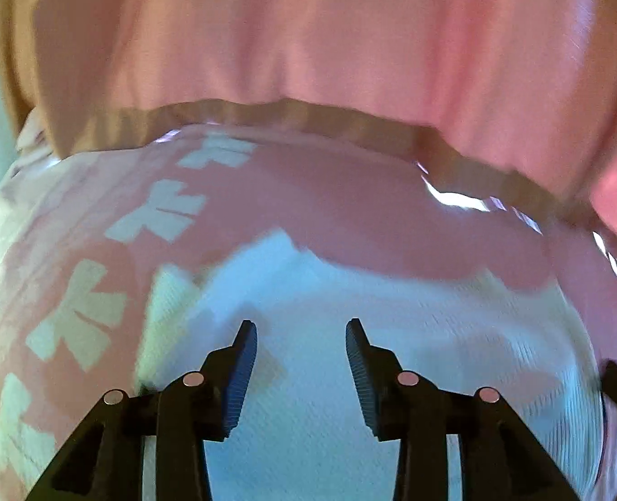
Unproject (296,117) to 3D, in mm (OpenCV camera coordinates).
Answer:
(-15, -182, 353)

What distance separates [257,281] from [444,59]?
0.341 m

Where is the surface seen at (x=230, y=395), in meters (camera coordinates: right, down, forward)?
(-0.024, 0.044, 0.075)

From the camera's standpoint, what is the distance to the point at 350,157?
379 mm

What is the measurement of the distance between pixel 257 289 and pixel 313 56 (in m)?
0.274

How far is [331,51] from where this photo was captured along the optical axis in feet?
0.892

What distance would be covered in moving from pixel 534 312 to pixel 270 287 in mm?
312

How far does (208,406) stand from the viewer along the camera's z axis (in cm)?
6.8

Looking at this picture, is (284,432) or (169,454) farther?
(284,432)

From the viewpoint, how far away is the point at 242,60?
0.274m

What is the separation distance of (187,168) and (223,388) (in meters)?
0.303

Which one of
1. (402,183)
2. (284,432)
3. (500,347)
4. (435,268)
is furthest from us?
(402,183)

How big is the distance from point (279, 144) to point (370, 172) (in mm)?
131

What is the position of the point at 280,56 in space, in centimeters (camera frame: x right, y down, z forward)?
(-3.2, -23.4, 27.7)

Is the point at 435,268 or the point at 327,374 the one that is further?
the point at 435,268

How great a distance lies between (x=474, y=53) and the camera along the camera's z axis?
0.226 meters

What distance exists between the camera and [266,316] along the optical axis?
213mm

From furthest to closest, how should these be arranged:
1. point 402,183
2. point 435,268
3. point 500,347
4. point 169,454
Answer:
1. point 402,183
2. point 435,268
3. point 500,347
4. point 169,454

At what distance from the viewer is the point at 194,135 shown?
35.4 cm

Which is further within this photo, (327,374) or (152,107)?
(152,107)

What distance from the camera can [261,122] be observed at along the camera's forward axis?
35.7cm

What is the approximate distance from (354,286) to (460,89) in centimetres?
28.3

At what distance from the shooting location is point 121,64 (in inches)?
9.49
